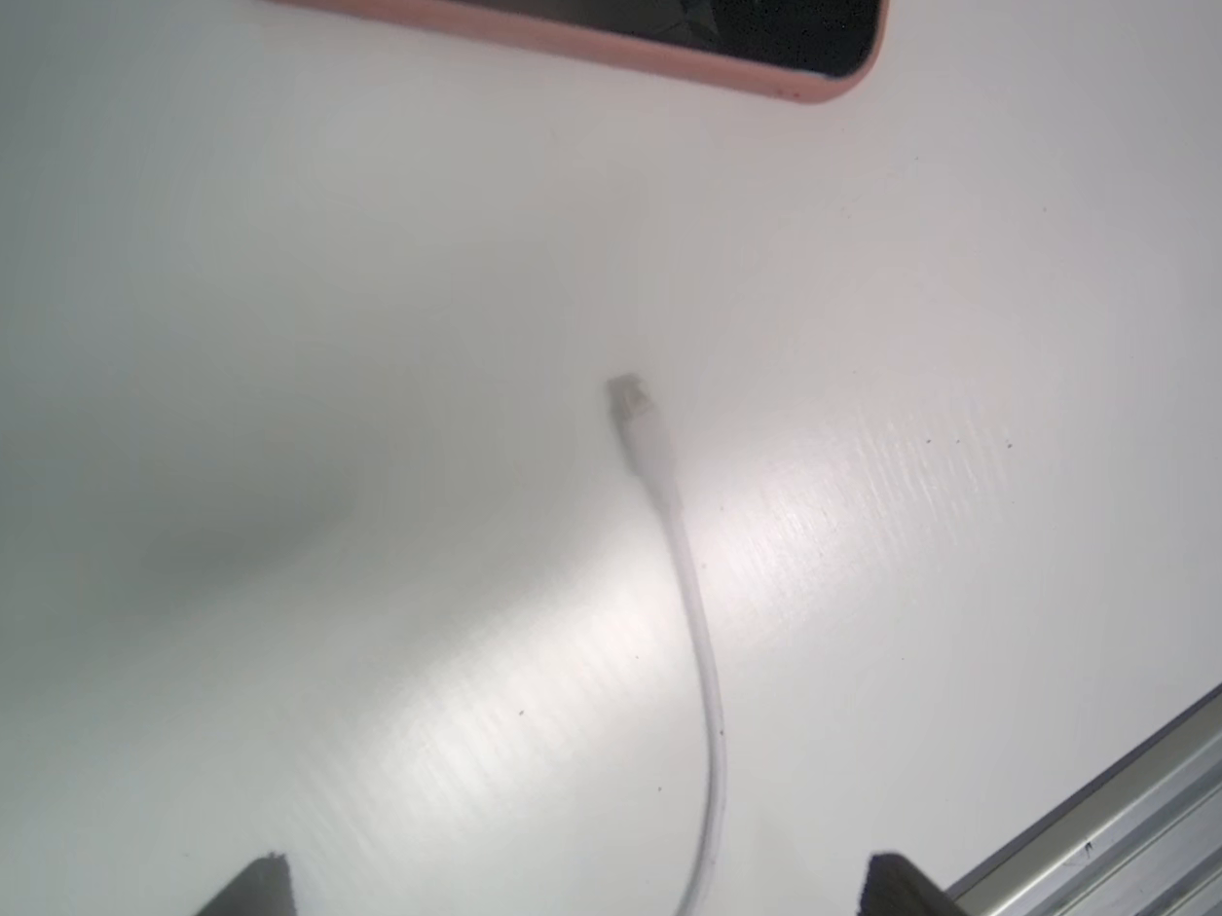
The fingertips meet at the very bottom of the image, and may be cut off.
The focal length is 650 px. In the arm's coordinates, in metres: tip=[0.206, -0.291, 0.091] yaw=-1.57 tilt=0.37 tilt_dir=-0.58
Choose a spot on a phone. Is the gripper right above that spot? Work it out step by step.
Phone: pixel (741, 9)
Spot straight below the gripper: (513, 667)
Error right in the picture ≈ 0.052 m
Error up in the picture ≈ 0.143 m
Picture right, in the arm's axes = (cos(yaw), sin(yaw)) = (cos(-1.57), sin(-1.57)) = (0.001, -1.000)
Picture up, in the arm's axes = (-sin(yaw), cos(yaw)) = (1.000, 0.001)
Move = error right × picture right + error up × picture up = 0.052 × (0.001, -1.000) + 0.143 × (1.000, 0.001) = (0.143, -0.052) m
New position = tip + move = (0.206, -0.291) + (0.143, -0.052) = (0.349, -0.343) m
Distance to move = √(0.143² + (-0.052)²) = 0.152 m
Lined up (within 0.02 m)? 0.152 ≥ 0.02, so no
